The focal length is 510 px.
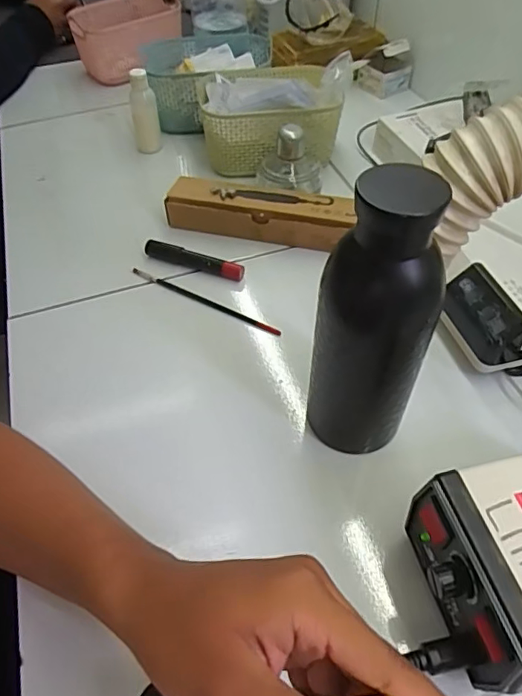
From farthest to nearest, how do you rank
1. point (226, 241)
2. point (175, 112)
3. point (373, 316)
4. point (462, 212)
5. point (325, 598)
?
point (175, 112) > point (226, 241) > point (462, 212) > point (373, 316) > point (325, 598)

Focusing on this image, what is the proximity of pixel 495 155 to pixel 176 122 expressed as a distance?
1.576 feet

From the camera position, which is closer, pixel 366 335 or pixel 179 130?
pixel 366 335

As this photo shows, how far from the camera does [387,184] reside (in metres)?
0.260

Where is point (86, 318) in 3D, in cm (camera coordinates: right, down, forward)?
(-17.3, -2.9, 50.2)

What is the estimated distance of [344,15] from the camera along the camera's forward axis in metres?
0.676

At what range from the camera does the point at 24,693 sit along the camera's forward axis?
29.9 centimetres

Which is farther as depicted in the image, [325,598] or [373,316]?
[373,316]

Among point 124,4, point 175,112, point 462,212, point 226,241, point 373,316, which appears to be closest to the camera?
point 373,316

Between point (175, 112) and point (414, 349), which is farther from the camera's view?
point (175, 112)

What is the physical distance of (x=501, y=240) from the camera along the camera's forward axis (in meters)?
0.442

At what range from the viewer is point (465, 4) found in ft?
3.013

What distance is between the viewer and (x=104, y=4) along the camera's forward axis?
0.751m

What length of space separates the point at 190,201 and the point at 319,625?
0.431 m

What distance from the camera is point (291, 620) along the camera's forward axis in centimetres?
20.4

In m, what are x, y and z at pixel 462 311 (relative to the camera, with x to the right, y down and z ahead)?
(0.161, -0.030, 0.420)

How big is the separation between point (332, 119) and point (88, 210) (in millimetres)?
303

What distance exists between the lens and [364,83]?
2.431ft

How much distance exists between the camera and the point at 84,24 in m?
0.730

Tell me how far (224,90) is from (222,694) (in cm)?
59.1

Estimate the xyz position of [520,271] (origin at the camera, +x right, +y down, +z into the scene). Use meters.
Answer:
(0.206, -0.061, 0.420)

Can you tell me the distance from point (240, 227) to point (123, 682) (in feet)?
1.337

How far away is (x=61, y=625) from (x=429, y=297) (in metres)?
0.298
